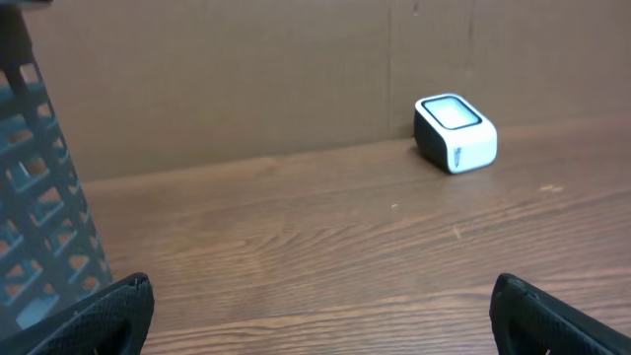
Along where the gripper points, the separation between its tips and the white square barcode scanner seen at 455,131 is 39.0 cm.
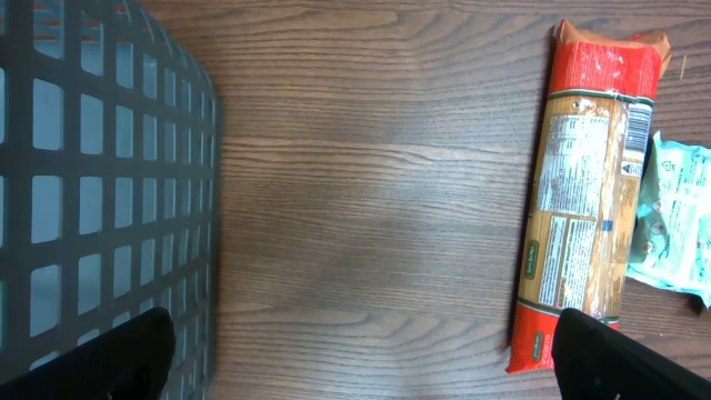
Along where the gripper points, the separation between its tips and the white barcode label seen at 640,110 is 22.0 cm.
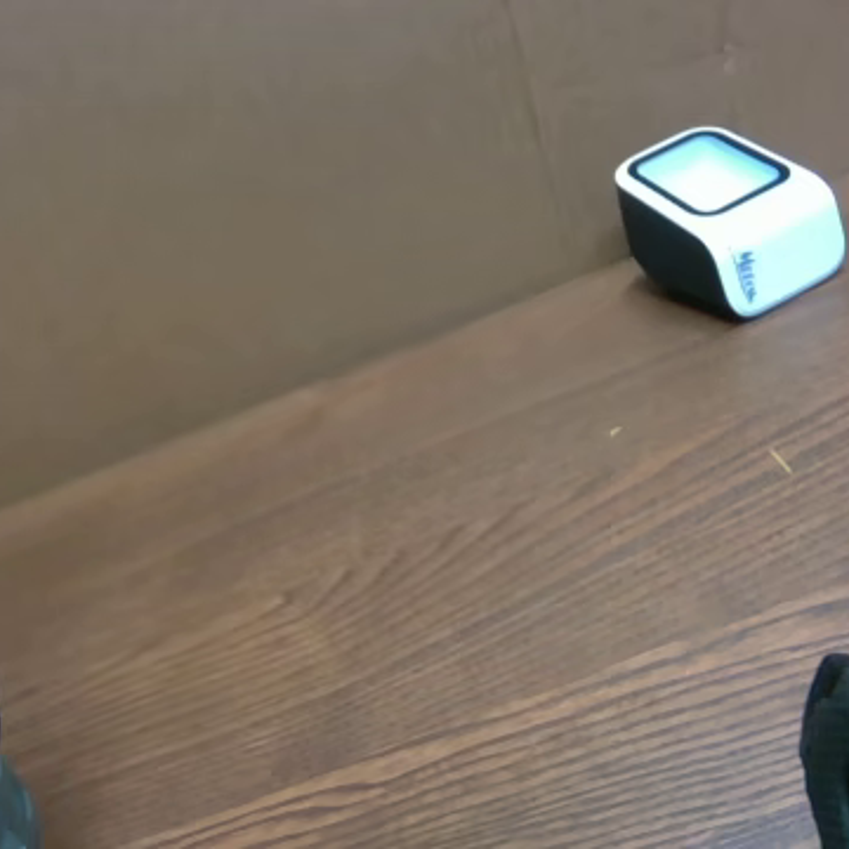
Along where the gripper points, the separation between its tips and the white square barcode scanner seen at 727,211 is 40.0 cm.
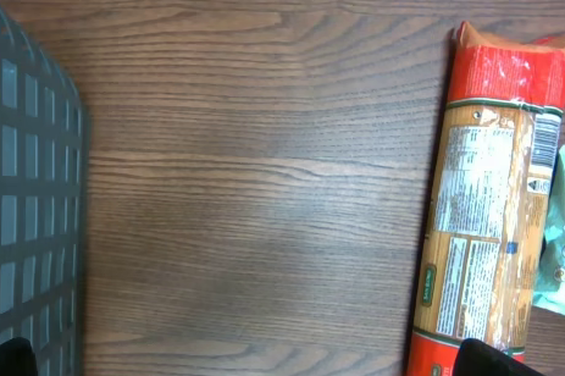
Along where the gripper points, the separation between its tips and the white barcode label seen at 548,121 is 22.3 cm.
